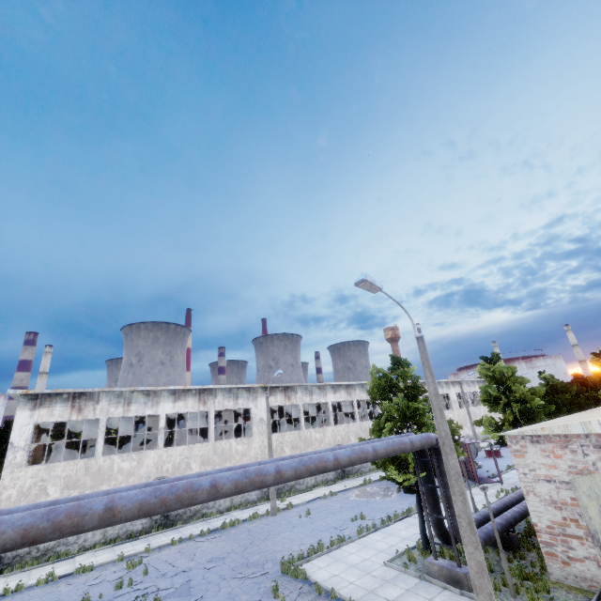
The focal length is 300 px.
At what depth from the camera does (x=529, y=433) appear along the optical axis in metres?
12.2

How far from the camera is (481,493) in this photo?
22469 mm

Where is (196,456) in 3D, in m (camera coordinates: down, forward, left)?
(12.91, 24.81, 8.57)

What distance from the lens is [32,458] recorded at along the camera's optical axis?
31688 millimetres

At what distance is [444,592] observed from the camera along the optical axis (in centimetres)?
1120

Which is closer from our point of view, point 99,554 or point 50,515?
point 50,515

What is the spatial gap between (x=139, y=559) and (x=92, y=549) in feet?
15.3

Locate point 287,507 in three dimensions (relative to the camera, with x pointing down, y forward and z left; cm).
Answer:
(1625, 2358, 99)

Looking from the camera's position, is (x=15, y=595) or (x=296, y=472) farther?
(x=15, y=595)

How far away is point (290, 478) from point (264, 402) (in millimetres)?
22157

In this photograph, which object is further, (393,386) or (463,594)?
(393,386)

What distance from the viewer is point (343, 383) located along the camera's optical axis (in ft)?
119

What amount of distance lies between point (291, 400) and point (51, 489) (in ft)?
64.6

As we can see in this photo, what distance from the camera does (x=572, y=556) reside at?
10875mm

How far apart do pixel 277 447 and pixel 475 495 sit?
54.7 ft

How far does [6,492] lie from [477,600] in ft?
82.2

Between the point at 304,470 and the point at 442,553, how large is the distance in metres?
10.1

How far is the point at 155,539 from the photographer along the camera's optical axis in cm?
2009

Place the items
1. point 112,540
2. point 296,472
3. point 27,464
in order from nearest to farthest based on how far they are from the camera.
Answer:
1. point 296,472
2. point 112,540
3. point 27,464

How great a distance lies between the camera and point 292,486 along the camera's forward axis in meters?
28.6

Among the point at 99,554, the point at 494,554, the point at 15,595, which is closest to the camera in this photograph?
the point at 494,554

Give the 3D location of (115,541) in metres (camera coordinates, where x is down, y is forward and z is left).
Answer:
(16.22, 20.23, 12.43)

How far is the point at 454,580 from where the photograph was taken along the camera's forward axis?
11.4m
